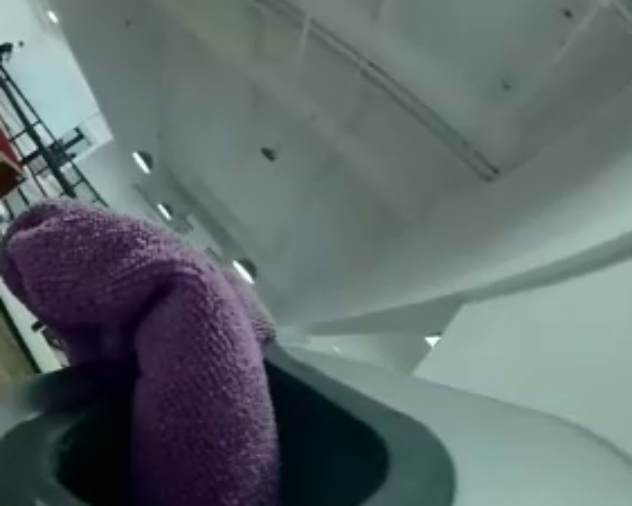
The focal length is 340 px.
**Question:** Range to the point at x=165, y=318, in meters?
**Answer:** 0.072 m or so.

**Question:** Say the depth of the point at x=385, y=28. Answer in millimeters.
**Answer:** Roughly 2147 mm.

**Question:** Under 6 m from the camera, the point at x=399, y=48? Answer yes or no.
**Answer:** Yes

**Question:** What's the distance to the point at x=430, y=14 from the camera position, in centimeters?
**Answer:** 189.3 cm, roughly.

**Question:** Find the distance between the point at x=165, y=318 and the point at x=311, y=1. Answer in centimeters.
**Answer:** I get 294.9 cm.

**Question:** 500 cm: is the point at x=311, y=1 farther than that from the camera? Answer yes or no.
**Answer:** No

